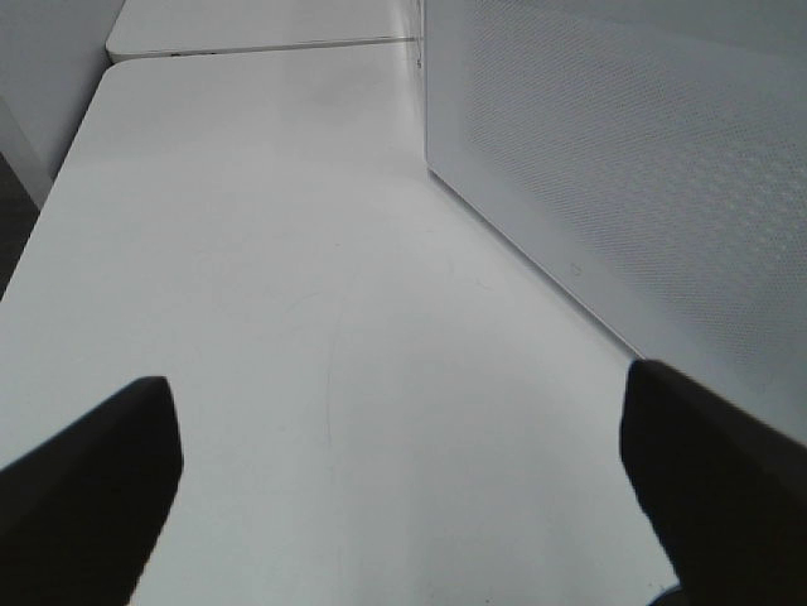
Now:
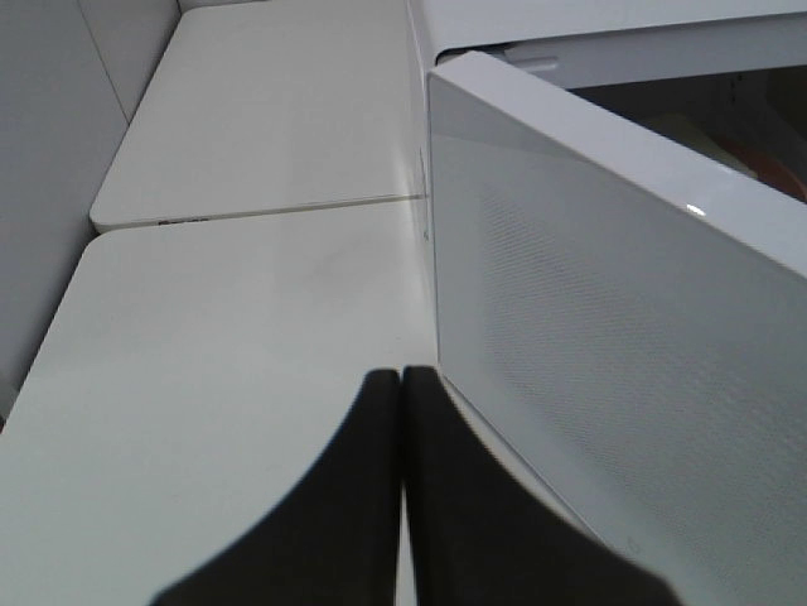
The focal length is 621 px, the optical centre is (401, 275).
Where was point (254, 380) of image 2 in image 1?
[262, 175]
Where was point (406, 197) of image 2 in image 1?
[402, 39]
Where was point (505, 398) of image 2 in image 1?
[480, 173]
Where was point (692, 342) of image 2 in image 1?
[624, 46]
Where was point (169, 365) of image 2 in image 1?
[186, 163]
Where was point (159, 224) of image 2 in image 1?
[171, 55]
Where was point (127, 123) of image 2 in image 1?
out of view
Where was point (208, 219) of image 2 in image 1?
[217, 52]
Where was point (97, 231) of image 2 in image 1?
[113, 61]
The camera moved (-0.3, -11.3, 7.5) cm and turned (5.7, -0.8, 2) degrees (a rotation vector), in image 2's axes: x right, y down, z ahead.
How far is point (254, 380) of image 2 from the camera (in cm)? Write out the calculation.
Same point in image 1: (262, 175)
Lens distortion: small
With the camera's turn undone = (262, 175) rotated by (-5.7, 0.8, -2) degrees = (270, 242)
Shift in y = 242 − 380 = -138 px
Pixels from centre = 242 − 275 = -33 px
Depth = (focal length × move down − pixels from centre × move ahead) ÷ shift = (621 × (-11.3) − (-33) × 7.5) ÷ (-138) = (-7017.3 − (-247.5)) ÷ (-138) = -6769.8 ÷ (-138) = 49.1 cm
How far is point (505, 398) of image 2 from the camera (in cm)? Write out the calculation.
Same point in image 1: (480, 173)
Lens distortion: small
With the camera's turn undone = (480, 173) rotated by (-5.7, 0.8, -2) degrees = (485, 233)
Shift in y = 233 − 398 = -165 px
Pixels from centre = 233 − 275 = -42 px
Depth = (focal length × move down − pixels from centre × move ahead) ÷ shift = (621 × (-11.3) − (-42) × 7.5) ÷ (-165) = (-7017.3 − (-315)) ÷ (-165) = -6702.3 ÷ (-165) = 40.6 cm
